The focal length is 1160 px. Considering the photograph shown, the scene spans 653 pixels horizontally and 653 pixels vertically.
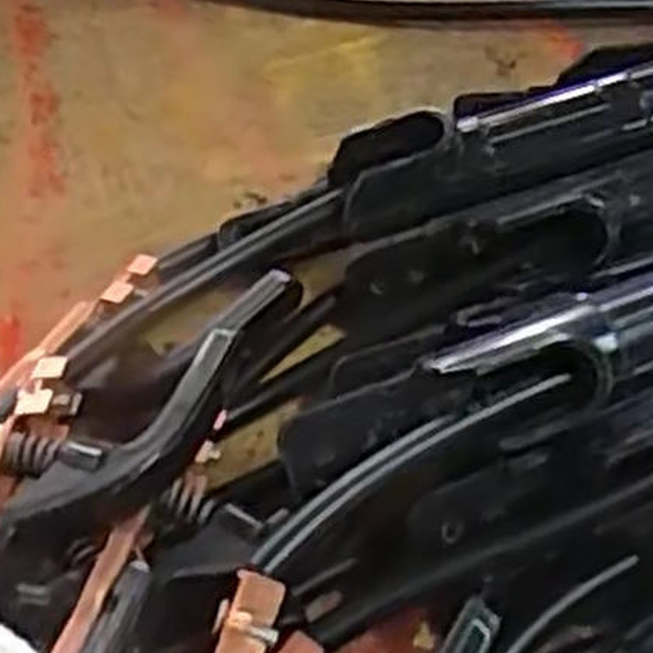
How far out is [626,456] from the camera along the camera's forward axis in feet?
0.993

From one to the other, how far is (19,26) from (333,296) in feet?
0.606

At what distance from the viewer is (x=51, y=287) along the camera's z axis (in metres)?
0.388

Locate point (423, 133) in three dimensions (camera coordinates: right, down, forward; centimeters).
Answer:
(3.1, -6.2, 36.8)

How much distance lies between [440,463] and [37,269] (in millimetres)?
162

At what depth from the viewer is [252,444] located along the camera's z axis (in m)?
0.361

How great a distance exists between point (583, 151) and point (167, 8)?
0.191m

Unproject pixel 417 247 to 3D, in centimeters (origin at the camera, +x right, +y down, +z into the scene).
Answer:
(2.9, -2.6, 37.4)

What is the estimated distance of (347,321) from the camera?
38.2cm

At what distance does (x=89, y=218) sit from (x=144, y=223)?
2.0 centimetres

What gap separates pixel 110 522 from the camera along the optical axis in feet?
0.968

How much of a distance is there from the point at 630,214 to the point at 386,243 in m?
0.078

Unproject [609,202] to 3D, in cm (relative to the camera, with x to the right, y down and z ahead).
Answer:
(8.7, -3.8, 35.6)

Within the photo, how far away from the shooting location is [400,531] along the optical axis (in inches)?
12.62

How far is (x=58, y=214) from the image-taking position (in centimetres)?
40.6

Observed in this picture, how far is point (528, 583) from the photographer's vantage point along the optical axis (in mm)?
317

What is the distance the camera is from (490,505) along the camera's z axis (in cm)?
31.5

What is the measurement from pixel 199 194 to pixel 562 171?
128mm
